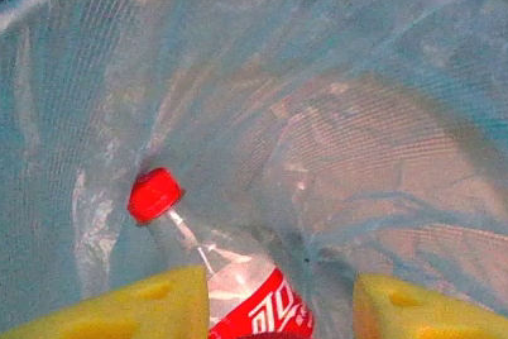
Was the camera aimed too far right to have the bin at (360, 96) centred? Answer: no
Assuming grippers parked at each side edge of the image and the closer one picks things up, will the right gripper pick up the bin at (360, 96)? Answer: yes
